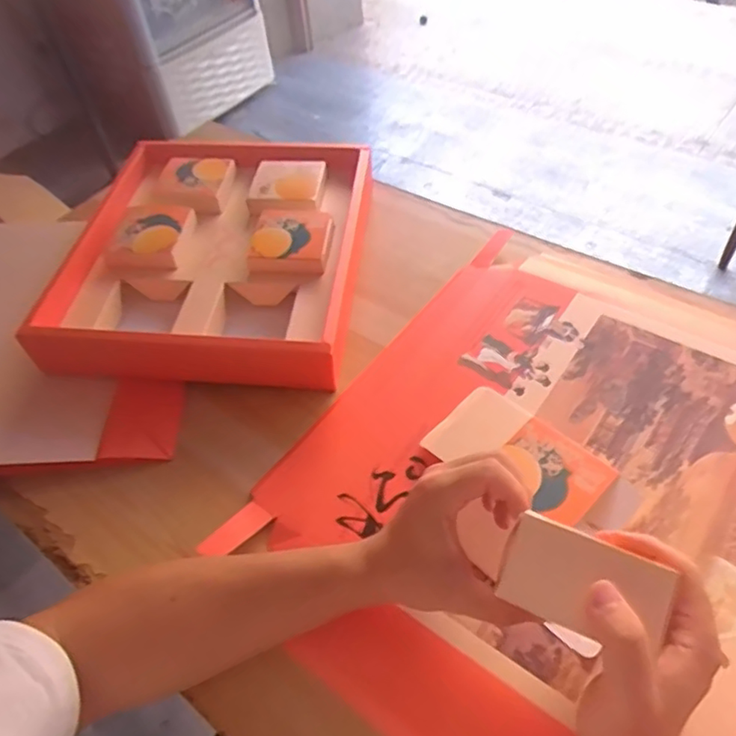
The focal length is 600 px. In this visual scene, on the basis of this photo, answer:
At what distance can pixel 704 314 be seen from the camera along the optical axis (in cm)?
60.7

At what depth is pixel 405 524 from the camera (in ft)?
1.32

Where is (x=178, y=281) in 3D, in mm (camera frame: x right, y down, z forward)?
(-215, -98, 680)

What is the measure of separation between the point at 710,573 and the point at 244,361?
0.44 meters

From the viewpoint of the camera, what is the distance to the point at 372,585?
41.6 centimetres

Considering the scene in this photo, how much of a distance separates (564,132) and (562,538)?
2262 millimetres

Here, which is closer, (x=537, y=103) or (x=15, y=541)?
(x=15, y=541)

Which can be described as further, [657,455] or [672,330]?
[672,330]

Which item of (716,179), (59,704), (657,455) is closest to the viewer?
(59,704)

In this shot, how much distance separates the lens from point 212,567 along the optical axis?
1.417 ft

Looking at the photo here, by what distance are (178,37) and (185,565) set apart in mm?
2226

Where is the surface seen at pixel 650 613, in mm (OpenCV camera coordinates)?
(148, 129, 313)

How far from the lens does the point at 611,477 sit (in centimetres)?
48.1

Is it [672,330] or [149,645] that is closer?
[149,645]

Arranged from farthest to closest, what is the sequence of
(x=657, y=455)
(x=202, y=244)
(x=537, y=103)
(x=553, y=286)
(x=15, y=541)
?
(x=537, y=103) > (x=15, y=541) > (x=202, y=244) > (x=553, y=286) > (x=657, y=455)

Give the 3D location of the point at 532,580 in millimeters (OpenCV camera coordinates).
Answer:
(93, 120, 337)

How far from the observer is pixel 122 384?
0.63m

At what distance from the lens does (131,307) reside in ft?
2.21

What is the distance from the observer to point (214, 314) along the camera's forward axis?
0.63 meters

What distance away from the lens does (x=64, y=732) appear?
36.9 centimetres

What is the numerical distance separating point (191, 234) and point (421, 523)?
0.47 metres

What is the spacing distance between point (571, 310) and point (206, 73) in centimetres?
188.1

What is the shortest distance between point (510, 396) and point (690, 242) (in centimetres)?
161.1
